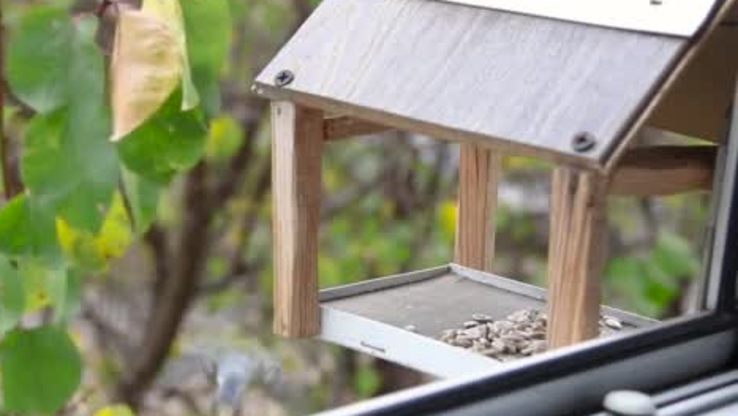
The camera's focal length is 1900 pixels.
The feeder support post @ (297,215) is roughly 25 mm across.
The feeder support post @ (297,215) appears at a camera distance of 1071 mm.
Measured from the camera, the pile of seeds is 1053 mm away.
